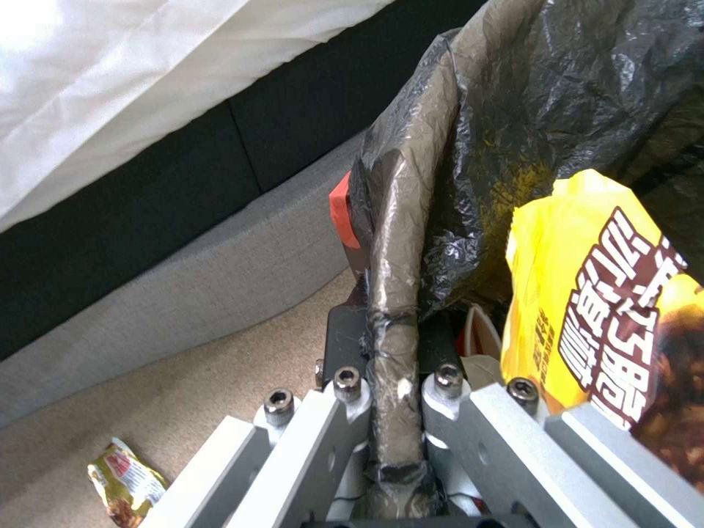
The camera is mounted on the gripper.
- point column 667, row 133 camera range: 139 mm
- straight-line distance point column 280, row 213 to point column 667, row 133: 396 mm
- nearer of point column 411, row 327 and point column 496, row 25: point column 411, row 327
